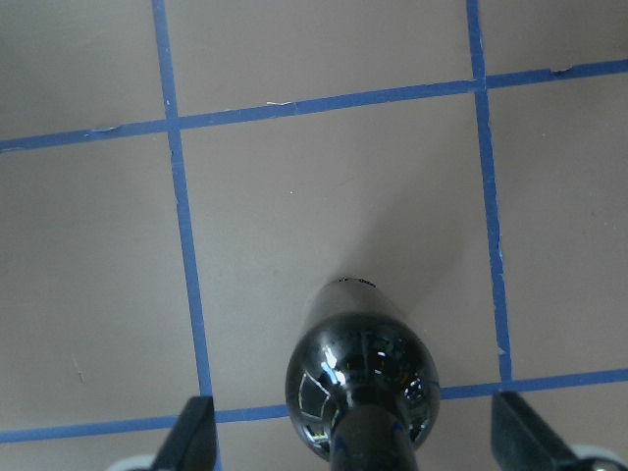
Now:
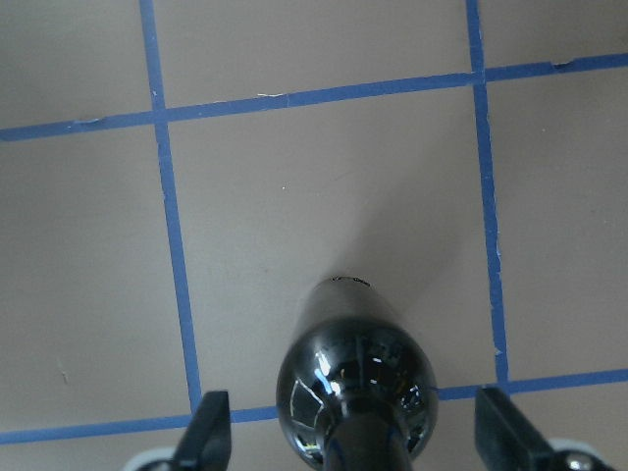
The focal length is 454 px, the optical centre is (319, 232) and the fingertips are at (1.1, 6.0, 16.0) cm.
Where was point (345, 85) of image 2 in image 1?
[351, 93]
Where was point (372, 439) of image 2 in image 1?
[377, 428]
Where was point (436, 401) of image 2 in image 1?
[437, 395]
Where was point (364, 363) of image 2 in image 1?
[369, 356]
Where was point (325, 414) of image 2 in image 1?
[331, 404]
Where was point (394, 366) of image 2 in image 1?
[398, 359]
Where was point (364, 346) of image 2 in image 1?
[369, 340]
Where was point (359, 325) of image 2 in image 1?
[364, 320]
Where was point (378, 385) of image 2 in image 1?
[382, 375]
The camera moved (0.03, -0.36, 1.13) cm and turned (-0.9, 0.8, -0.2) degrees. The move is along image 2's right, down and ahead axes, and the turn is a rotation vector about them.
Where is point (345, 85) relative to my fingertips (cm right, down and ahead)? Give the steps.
Same point in image 1: (351, 93)
Lens distortion: small
Corrected for the turn = (351, 93) rotated by (0.9, -0.8, 0.2) degrees = (345, 85)
Shift in x = 345 − 345 = 0 px, too small to triangulate
Estimated depth ≈ 34.1 cm
Right of the camera = (x − centre x) × depth / focal length = (345 − 319) × 34.1 / 454 = 2.0 cm
Down from the camera = (y − centre y) × depth / focal length = (85 − 232) × 34.1 / 454 = -11.0 cm
Offset = (right, down, depth) − fingertips = (2.0, -11.0, 34.1) − (1.1, 6.0, 16.0) = (0.9, -17.0, 18.1) cm
Is that point where the fingertips would close? no
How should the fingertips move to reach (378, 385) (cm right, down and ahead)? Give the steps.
Same point in image 1: (382, 375)
Lens distortion: small
Corrected for the turn = (382, 375) rotated by (0.9, -0.8, 0.2) degrees = (375, 367)
Shift in y = 367 − 385 = -18 px
Pixels from centre = 367 − 232 = 135 px
Depth = (focal length × move down − pixels from centre × move ahead) / shift = (454 × (-0.36) − 135 × 1.13) / (-18) = (-163.44 − 152.55) / (-18) = -315.99 / (-18) = 17.6 cm
Right of the camera = (x − centre x) × depth / focal length = (378 − 319) × 17.6 / 454 = 2.3 cm
Down from the camera = (y − centre y) × depth / focal length = (385 − 232) × 17.6 / 454 = 5.9 cm
Offset = (right, down, depth) − fingertips = (2.3, 5.9, 17.6) − (1.1, 6.0, 16.0) = (1.2, -0.1, 1.6) cm
Is that point where the fingertips would close? no
